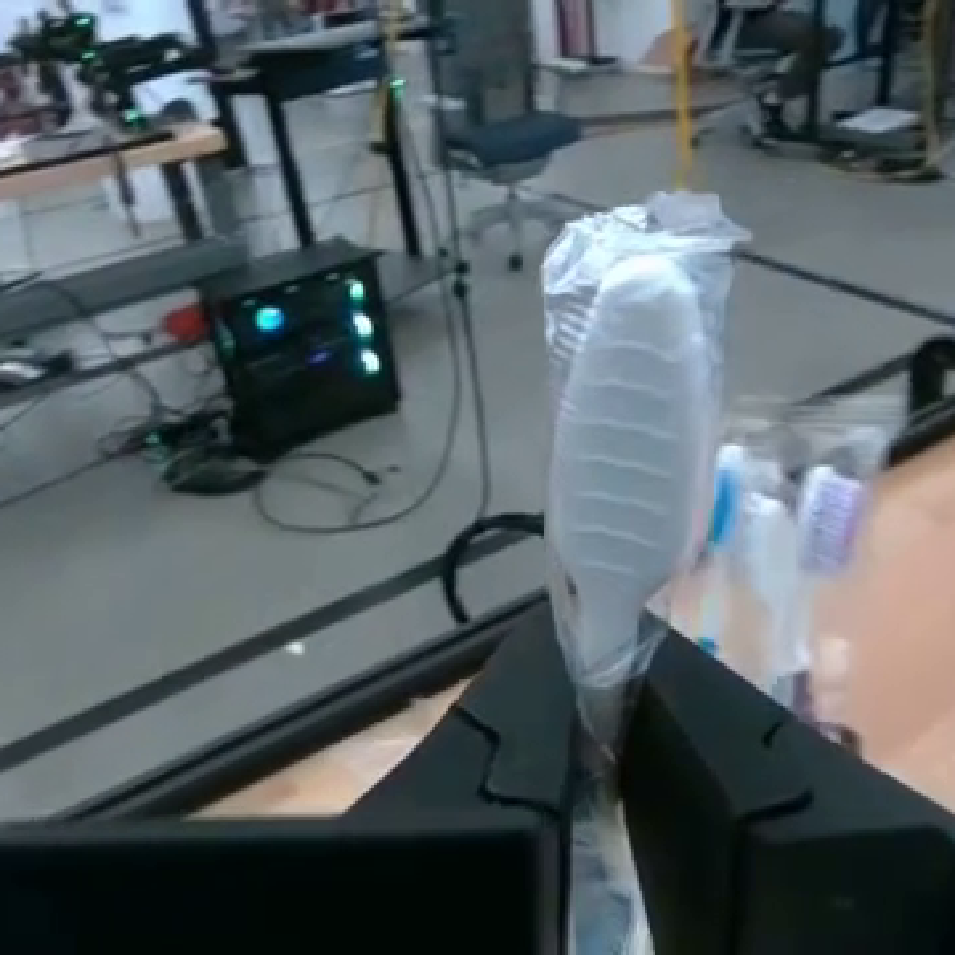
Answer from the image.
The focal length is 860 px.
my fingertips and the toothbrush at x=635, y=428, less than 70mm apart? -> yep
